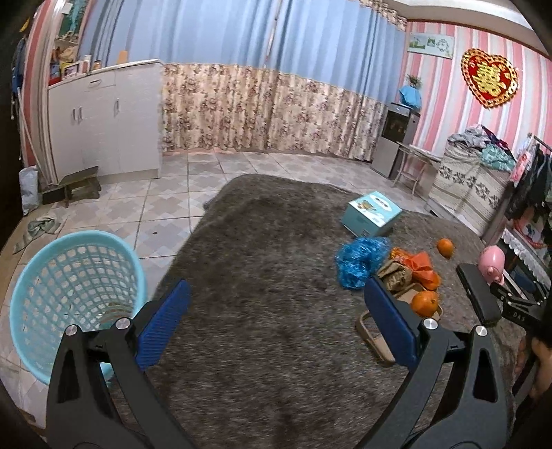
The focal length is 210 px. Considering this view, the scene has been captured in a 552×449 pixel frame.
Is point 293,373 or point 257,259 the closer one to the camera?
point 293,373

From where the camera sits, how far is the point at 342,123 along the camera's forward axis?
2426 mm

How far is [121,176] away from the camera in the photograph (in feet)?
4.336

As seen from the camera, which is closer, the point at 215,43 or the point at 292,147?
the point at 215,43

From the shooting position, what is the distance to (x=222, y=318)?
0.193m

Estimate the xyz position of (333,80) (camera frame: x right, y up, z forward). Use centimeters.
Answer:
(67.8, 163.0, 204.6)

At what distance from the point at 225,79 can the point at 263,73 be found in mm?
393

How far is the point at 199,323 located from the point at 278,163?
207.5 centimetres

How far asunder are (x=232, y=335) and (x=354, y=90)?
9.308 feet

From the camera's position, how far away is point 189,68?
1.517 m

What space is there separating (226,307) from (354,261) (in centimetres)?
17.2

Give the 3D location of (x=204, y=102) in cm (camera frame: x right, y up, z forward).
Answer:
(-69.5, 115.5, 178.9)

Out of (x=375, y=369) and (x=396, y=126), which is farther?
(x=396, y=126)

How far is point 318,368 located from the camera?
16.6 centimetres

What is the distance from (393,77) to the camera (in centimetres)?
213.9

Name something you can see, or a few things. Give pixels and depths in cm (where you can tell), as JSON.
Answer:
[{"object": "shaggy grey-brown rug", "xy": [262, 276], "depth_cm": 24.9}, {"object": "light-blue plastic mesh basket", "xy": [74, 297]}]

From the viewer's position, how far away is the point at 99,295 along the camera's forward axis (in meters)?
0.286

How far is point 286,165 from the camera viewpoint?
83.30 inches
